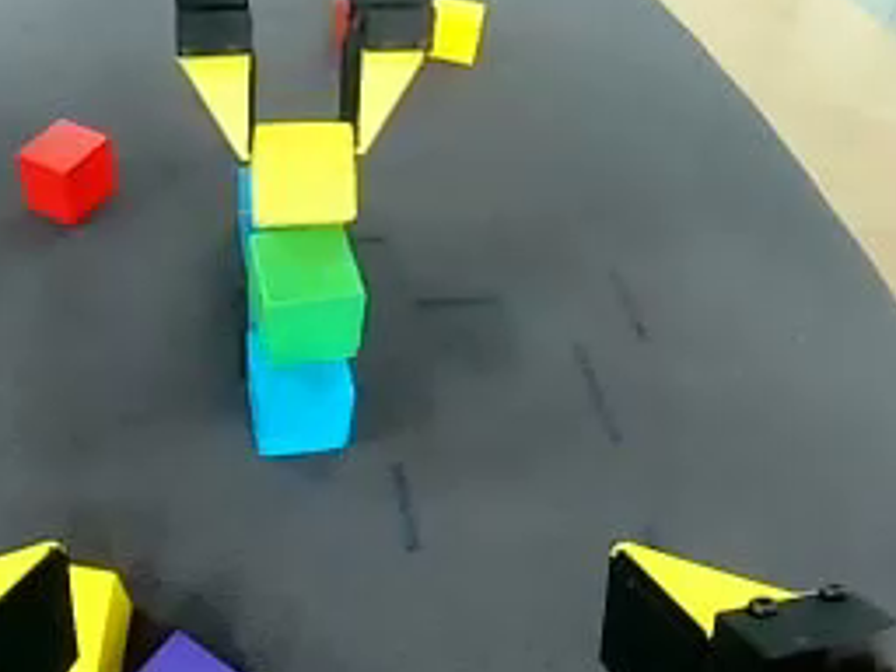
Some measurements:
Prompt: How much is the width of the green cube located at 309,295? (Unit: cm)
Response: 3.3 cm

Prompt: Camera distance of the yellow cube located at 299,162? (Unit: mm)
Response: 215 mm

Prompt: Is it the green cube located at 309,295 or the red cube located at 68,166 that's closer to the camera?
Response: the green cube

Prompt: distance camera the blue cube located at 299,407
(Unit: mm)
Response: 224 mm

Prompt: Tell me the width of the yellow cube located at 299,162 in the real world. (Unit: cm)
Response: 3.0 cm

